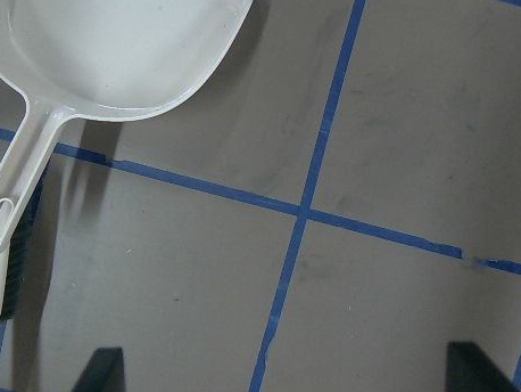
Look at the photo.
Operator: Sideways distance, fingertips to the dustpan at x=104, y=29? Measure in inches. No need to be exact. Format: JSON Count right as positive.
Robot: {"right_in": -6}
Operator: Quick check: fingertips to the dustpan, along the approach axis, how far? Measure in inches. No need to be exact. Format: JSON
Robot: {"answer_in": 13}
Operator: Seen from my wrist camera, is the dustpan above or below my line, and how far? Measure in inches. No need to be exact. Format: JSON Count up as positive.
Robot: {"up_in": 6}
